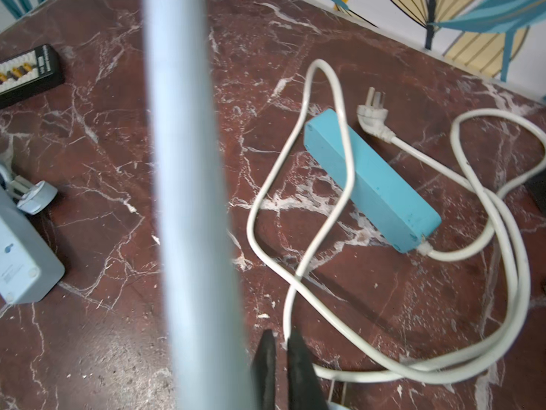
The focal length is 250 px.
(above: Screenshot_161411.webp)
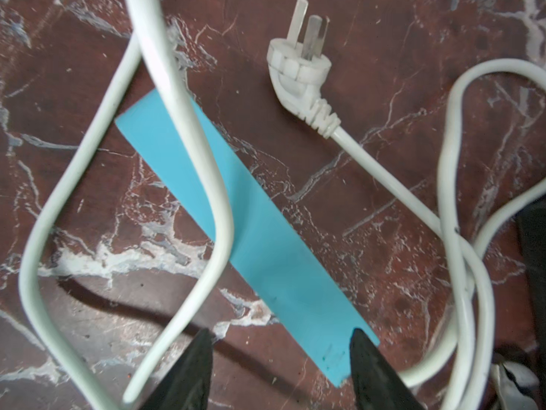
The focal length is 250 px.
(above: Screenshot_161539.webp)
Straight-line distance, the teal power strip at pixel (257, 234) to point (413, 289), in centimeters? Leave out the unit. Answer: 13.3
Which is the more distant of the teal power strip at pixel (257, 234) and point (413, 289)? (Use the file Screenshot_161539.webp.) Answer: point (413, 289)
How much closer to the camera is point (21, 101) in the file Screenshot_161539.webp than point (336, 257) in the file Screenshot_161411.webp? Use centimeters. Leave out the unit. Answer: 12.3
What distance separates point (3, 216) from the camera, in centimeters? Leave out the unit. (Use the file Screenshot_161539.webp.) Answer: 15.0
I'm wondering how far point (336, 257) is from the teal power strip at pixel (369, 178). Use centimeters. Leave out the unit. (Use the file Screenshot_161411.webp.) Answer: 8.4
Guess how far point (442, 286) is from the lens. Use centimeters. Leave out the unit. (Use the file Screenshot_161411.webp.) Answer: 24.9
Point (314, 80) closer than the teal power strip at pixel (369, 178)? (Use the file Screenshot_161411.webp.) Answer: no
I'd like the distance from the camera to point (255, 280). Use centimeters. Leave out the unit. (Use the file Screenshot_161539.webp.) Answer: 11.5
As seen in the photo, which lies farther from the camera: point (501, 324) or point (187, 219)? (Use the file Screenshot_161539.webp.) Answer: point (501, 324)
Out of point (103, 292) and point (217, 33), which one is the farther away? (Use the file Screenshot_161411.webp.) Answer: point (217, 33)
